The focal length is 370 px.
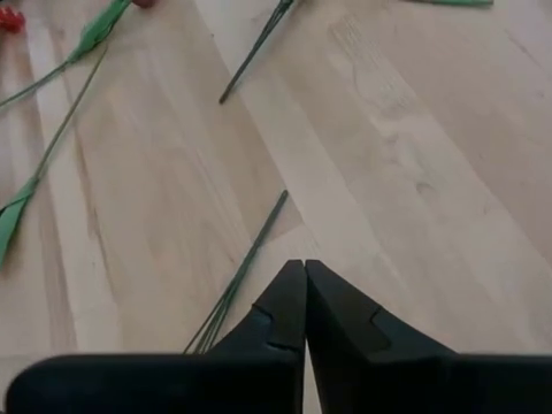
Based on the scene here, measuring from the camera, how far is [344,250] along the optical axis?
0.303m

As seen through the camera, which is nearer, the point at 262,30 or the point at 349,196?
the point at 349,196

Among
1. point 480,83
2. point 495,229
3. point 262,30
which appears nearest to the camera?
point 495,229

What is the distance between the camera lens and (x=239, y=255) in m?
0.324

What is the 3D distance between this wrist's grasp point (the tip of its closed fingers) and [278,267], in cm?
20.5

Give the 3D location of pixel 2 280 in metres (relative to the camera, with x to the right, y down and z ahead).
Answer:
(-0.286, 0.077, 0.381)

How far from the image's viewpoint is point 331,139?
0.341 meters

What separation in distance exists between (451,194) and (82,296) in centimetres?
34.2

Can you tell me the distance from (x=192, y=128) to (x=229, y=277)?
16.5 cm

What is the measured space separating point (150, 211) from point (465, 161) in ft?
0.943

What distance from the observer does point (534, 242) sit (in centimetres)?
27.0

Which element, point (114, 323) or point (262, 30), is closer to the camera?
point (114, 323)

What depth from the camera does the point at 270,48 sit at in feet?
1.303

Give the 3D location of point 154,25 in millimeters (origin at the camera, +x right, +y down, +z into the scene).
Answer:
(-151, -225, 459)

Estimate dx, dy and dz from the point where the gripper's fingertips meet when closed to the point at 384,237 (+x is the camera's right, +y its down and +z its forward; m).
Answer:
(0.078, 0.005, 0.189)

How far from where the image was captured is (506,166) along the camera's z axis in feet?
0.965

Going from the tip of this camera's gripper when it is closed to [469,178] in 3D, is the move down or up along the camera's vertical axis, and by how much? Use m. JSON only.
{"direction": "up", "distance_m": 0.042}

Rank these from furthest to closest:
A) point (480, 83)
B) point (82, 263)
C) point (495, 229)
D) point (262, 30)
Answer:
point (262, 30)
point (82, 263)
point (480, 83)
point (495, 229)

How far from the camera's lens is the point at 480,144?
0.305 metres

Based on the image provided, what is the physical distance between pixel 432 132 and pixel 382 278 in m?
0.134

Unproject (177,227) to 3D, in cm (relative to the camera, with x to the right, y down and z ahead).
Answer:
(-9.3, 1.9, 35.0)

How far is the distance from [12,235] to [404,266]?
0.403 metres

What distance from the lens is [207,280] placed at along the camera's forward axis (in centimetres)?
32.3

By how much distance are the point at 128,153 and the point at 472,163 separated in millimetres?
332

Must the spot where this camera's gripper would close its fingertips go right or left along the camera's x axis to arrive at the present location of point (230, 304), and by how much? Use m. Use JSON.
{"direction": "left", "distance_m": 0.047}

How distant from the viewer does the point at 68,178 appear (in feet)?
1.333

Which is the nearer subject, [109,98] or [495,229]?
[495,229]
